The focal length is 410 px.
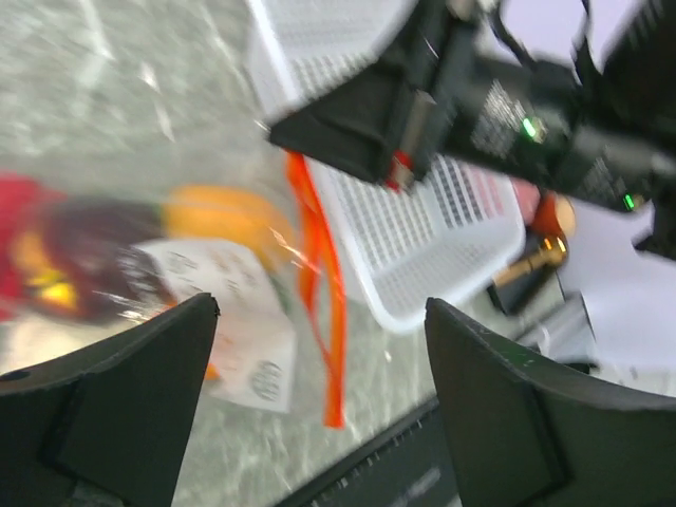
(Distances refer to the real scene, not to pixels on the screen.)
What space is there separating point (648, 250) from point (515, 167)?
3.08 inches

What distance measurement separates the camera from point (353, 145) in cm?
23.3

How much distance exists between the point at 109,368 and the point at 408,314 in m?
0.33

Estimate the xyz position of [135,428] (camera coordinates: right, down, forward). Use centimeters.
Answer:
(-4.5, 3.8, 9.1)

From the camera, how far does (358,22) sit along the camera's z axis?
0.48m

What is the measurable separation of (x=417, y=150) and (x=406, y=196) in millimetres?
336

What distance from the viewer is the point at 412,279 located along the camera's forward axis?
47.0cm

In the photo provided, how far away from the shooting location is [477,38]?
18.2cm

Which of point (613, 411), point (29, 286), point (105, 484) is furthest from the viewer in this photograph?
point (29, 286)

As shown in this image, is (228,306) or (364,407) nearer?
(228,306)

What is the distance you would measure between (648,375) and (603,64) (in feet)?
1.31

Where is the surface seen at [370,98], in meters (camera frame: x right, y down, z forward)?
(0.018, -0.084, 0.221)

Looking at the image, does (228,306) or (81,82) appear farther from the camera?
(81,82)

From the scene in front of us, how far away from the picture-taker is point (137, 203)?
14.11 inches

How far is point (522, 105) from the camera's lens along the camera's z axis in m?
0.19

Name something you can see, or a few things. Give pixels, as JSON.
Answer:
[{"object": "zipper", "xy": [318, 264]}]

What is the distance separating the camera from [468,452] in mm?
102

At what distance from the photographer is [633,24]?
15.5cm
